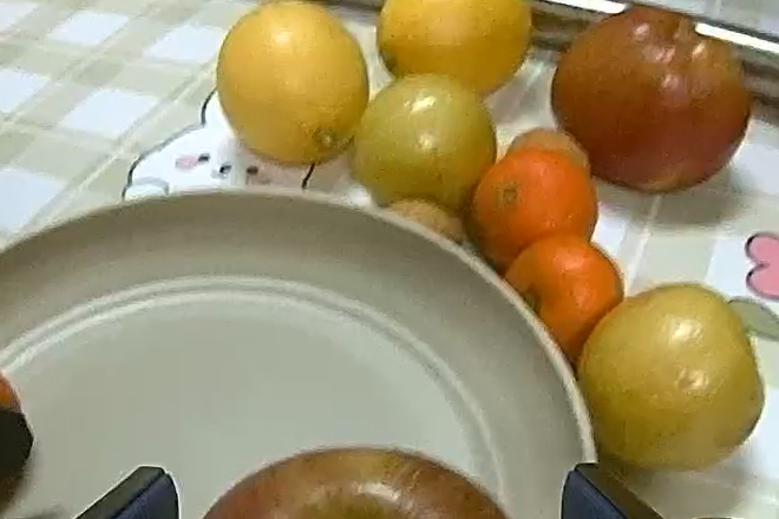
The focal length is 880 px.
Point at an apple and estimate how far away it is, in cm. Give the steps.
Position in the image: (656, 102)
Endpoints: (599, 21), (710, 177)
Apparent span = √((710 - 599)² + (177 - 21)²) = 191 px
True span ≈ 6.5 cm
Distance from the camera = focal length · true span / apparent span = 880 · 6.5 / 191 = 29.9 cm
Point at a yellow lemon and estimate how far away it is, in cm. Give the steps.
Position in the image: (289, 70)
Endpoints: (239, 135), (346, 28)
Apparent span = √((346 - 239)² + (135 - 28)²) = 151 px
True span ≈ 5.3 cm
Distance from the camera = focal length · true span / apparent span = 880 · 5.3 / 151 = 30.9 cm
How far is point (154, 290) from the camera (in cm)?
26.5
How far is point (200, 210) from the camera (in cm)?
26.4
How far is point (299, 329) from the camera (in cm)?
25.3
